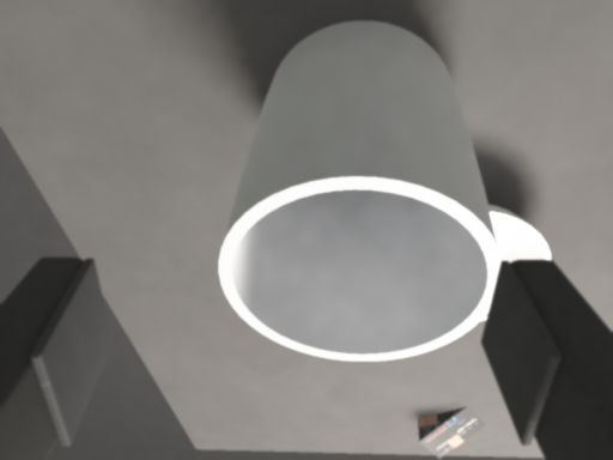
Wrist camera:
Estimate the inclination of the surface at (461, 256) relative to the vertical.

1 deg

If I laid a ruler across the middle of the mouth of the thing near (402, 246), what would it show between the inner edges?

4 in

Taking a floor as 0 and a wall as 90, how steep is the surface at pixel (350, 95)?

89 deg

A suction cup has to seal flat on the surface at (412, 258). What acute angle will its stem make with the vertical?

89 deg

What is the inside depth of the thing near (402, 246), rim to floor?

5 in

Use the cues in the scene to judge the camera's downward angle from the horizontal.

45 deg

